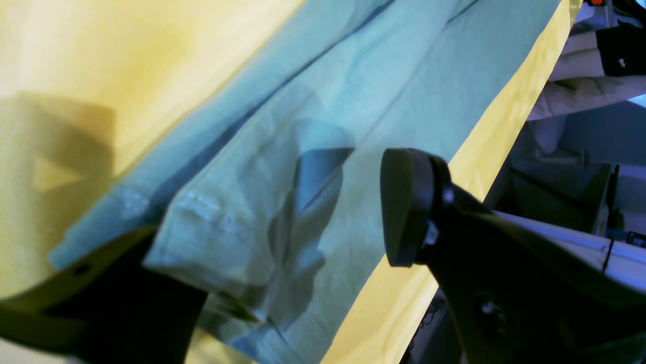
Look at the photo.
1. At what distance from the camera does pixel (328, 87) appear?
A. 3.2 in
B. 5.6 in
B
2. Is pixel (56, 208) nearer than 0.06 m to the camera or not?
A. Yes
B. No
B
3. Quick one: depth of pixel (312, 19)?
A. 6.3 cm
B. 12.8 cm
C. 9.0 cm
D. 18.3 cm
B
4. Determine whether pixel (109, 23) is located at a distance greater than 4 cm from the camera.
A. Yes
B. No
A
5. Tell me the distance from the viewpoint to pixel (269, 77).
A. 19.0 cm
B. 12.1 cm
B
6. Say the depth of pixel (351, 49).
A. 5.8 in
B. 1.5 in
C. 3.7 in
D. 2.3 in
A
